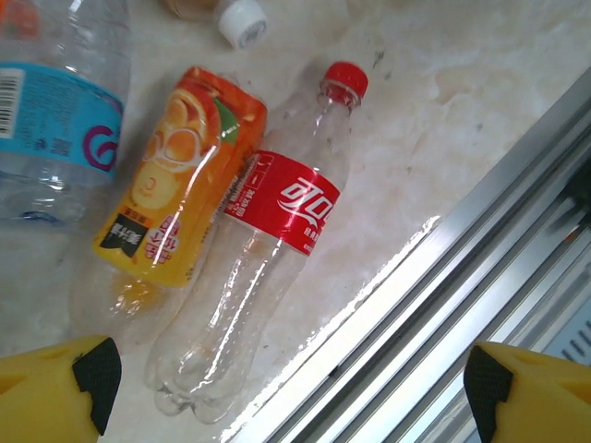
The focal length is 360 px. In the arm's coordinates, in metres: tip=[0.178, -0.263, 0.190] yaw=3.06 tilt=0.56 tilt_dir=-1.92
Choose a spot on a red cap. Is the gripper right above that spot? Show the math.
Red cap: pixel (347, 77)
Spot straight below the gripper: (252, 291)
Gap right in the picture ≈ 0.057 m
Gap up in the picture ≈ 0.142 m
Picture right, in the arm's axes = (cos(yaw), sin(yaw)) = (cos(3.06), sin(3.06)) = (-0.997, 0.082)
Picture up, in the arm's axes = (-sin(yaw), cos(yaw)) = (-0.082, -0.997)
Move = gap right × picture right + gap up × picture up = 0.057 × (-0.997, 0.082) + 0.142 × (-0.082, -0.997) = (-0.068, -0.137) m
Target = tip + move = (0.178, -0.263) + (-0.068, -0.137) = (0.110, -0.400) m
Length of the move = √((-0.068)² + (-0.137)²) = 0.153 m
Lined up (within 0.02 m)? 0.153 ≥ 0.02, so no
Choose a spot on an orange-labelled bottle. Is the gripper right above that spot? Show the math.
Orange-labelled bottle: pixel (176, 185)
Spot straight below the gripper: (252, 291)
Gap right in the picture ≈ -0.046 m
Gap up in the picture ≈ 0.065 m
Picture right, in the arm's axes = (cos(yaw), sin(yaw)) = (cos(3.06), sin(3.06)) = (-0.997, 0.082)
Picture up, in the arm's axes = (-sin(yaw), cos(yaw)) = (-0.082, -0.997)
Move = gap right × picture right + gap up × picture up = -0.046 × (-0.997, 0.082) + 0.065 × (-0.082, -0.997) = (0.041, -0.069) m
Target = tip + move = (0.178, -0.263) + (0.041, -0.069) = (0.219, -0.332) m
Length of the move = √(0.041² + (-0.069)²) = 0.080 m
Lined up (within 0.02 m)? 0.080 ≥ 0.02, so no
